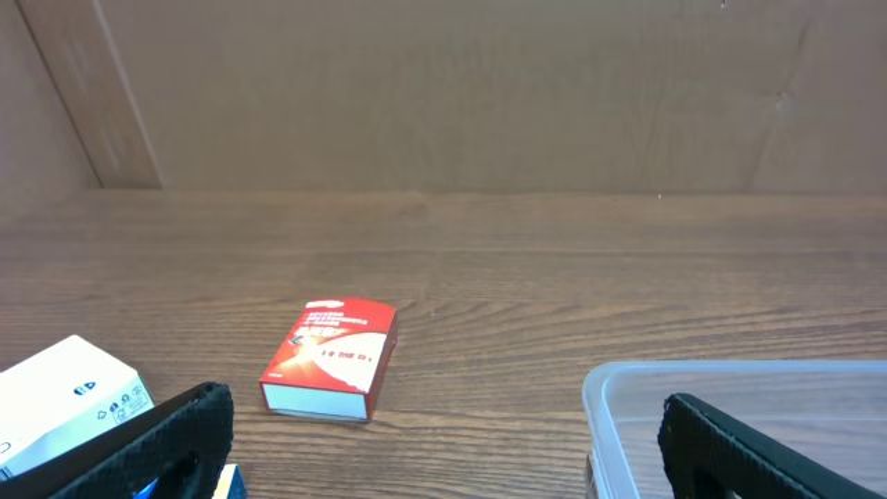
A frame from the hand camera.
The distance from the fingertips to the red carton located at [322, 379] is 208 mm.
The distance from the fingertips to the white box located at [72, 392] is 288 mm.
